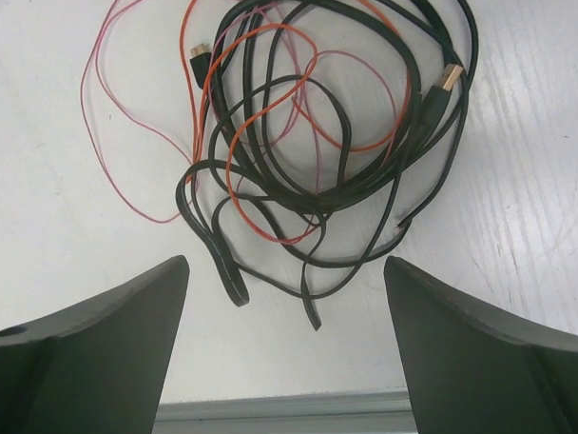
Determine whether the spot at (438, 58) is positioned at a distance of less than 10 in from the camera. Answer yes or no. yes
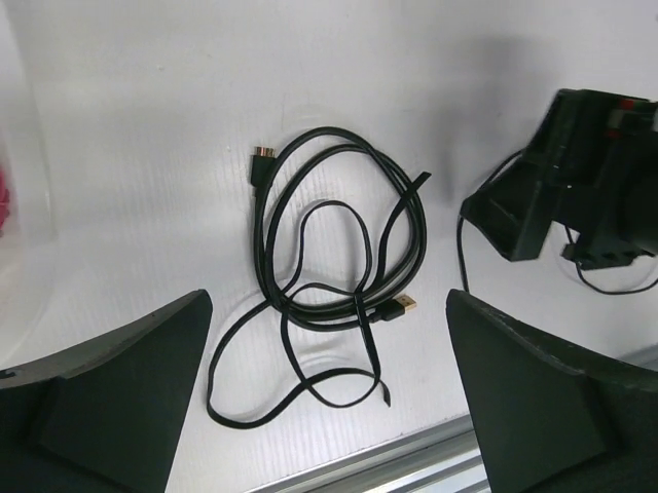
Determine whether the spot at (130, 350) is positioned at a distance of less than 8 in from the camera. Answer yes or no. yes
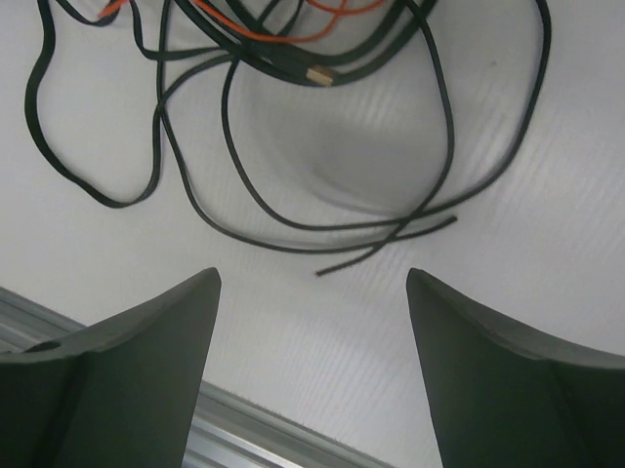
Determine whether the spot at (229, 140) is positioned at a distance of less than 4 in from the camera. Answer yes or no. no
